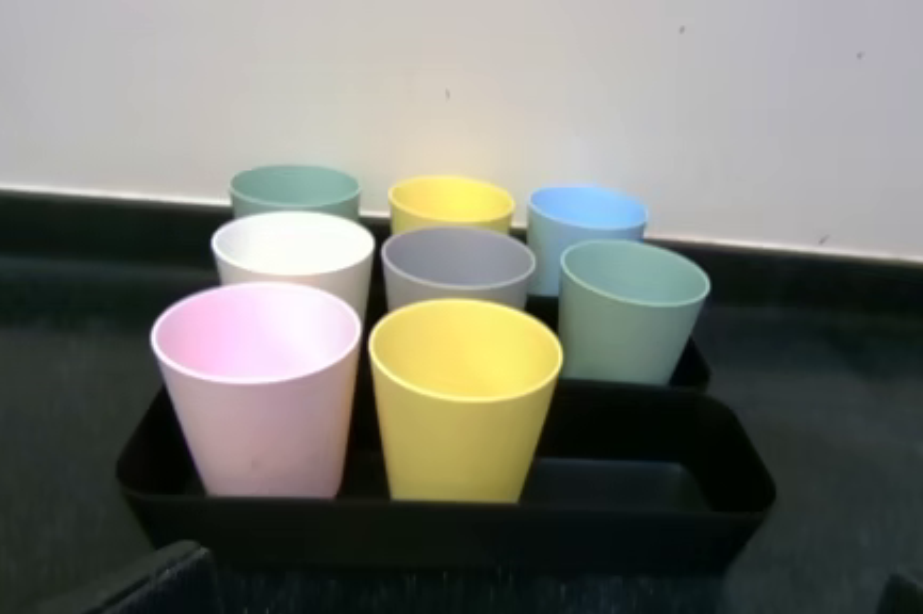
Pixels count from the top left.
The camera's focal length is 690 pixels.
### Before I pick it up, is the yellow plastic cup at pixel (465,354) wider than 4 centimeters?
yes

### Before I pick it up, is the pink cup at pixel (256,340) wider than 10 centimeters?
no

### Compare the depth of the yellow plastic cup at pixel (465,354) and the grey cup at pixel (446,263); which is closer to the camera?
the yellow plastic cup

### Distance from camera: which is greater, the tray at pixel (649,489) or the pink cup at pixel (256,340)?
the tray

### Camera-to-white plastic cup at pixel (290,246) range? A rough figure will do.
34 centimeters

